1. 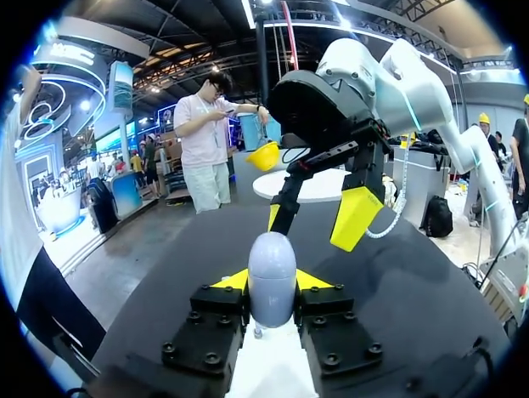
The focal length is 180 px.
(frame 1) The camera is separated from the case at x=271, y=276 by 0.07 m.
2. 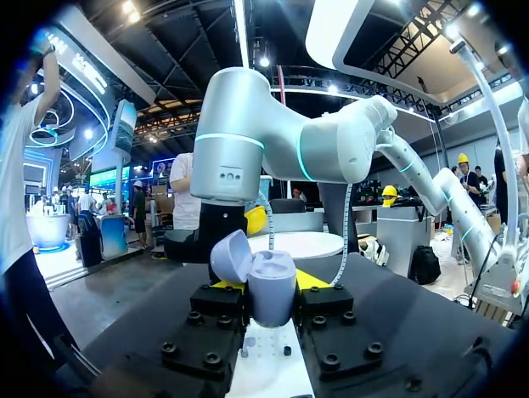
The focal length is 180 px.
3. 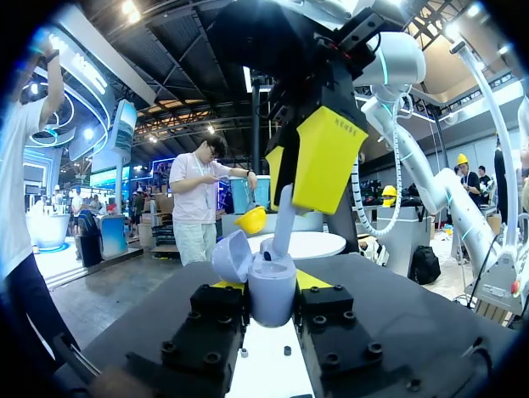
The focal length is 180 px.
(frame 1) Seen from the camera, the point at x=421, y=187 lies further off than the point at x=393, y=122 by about 1.10 m.
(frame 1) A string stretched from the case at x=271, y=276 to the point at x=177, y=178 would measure 3.55 m.
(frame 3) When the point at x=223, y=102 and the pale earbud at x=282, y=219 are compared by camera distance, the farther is the point at x=223, y=102.
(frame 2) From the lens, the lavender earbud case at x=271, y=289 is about 0.08 m away.
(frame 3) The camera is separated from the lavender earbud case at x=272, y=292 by 0.07 m.
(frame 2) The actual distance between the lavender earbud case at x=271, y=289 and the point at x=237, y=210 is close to 0.15 m.
